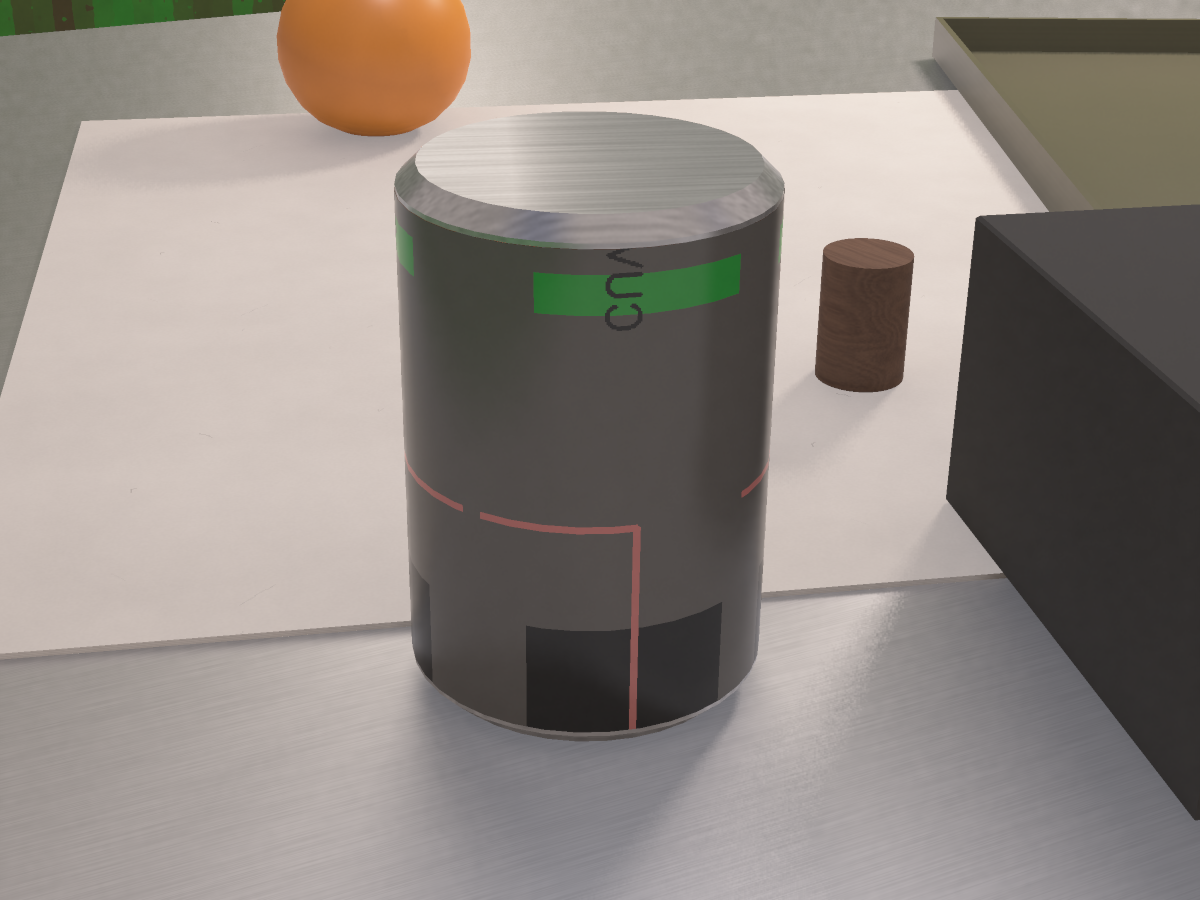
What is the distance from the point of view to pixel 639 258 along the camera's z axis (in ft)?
1.031

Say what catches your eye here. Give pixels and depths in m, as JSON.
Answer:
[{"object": "cylinder", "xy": [863, 314], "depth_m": 0.507}]

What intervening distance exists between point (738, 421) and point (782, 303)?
0.799 feet

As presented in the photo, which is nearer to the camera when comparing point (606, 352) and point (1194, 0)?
point (606, 352)

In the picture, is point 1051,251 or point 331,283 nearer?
point 1051,251

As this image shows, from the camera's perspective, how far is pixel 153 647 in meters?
0.394

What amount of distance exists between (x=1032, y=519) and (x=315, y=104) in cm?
40.7

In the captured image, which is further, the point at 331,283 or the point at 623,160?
the point at 331,283

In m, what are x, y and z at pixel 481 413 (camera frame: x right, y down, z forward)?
(-0.022, -0.007, 0.332)

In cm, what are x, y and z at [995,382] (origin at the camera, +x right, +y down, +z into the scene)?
(9.1, -1.6, 42.0)

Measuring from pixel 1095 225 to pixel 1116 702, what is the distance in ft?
0.375

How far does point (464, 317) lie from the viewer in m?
0.326

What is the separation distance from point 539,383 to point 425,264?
0.030 m

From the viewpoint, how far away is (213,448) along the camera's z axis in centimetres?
48.0

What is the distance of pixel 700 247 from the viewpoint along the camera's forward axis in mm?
318

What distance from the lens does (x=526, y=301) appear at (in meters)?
0.318

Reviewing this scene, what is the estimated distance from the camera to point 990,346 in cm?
42.1

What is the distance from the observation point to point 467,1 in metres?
0.983
